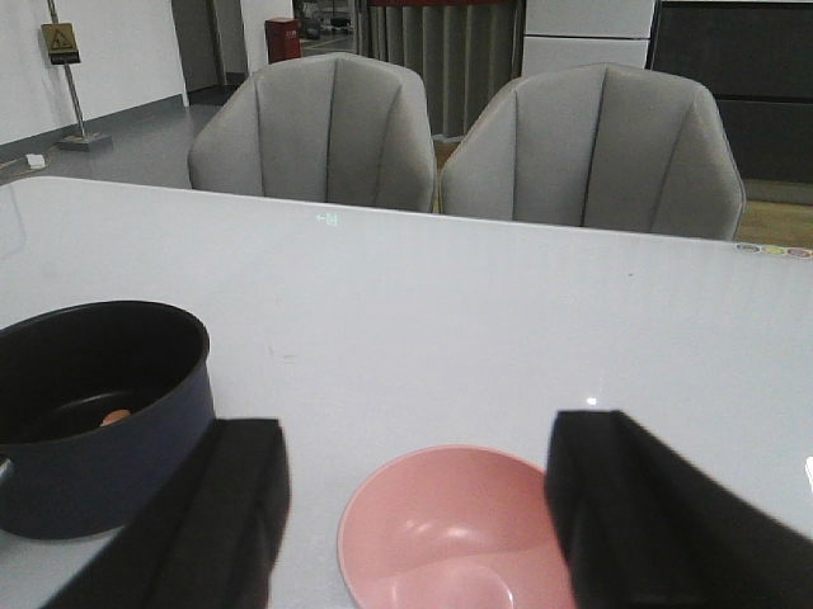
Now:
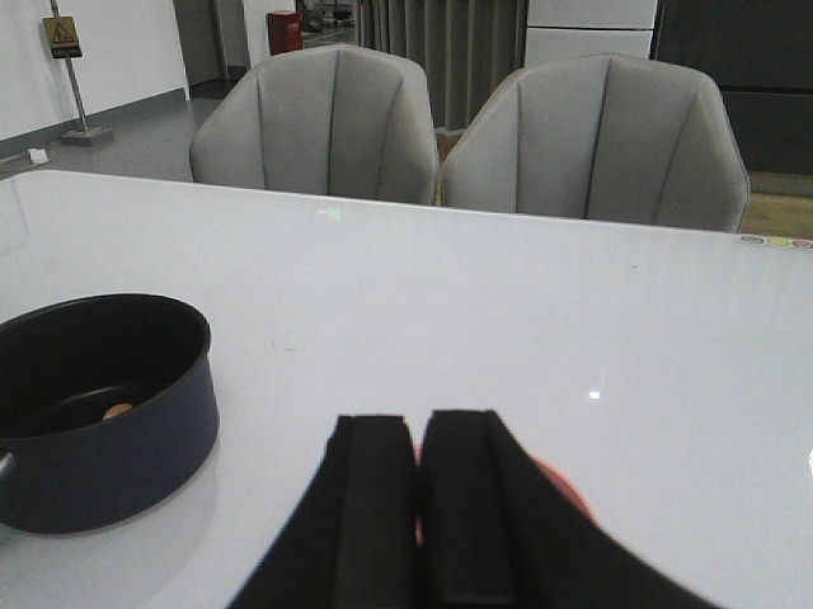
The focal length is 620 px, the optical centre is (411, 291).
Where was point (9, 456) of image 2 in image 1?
[7, 462]
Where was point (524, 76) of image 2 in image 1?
[521, 85]
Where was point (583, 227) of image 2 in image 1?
[580, 235]
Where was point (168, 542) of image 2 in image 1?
hidden
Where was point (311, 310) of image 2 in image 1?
[309, 316]
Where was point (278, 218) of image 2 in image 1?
[277, 225]
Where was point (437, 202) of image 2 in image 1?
[435, 208]
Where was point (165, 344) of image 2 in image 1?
[164, 350]
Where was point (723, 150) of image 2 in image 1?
[719, 159]
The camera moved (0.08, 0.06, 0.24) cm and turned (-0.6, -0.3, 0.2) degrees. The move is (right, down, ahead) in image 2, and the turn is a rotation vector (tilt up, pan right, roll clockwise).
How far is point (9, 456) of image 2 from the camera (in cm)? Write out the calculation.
Same point in image 1: (7, 462)
Lens distortion: small
With the camera's turn undone = (7, 462) rotated by (0.6, 0.3, -0.2) degrees = (13, 456)
Parallax in x = 13 - 9 = 4 px, too small to triangulate
Depth by eye ≈ 33.7 cm
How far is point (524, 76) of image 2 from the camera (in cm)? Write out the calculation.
Same point in image 1: (521, 85)
Lens distortion: small
With the camera's turn undone = (521, 85) rotated by (0.6, 0.3, -0.2) degrees = (524, 77)
Parallax in y = 77 - 76 = 1 px, too small to triangulate
Depth by eye ≈ 102.5 cm
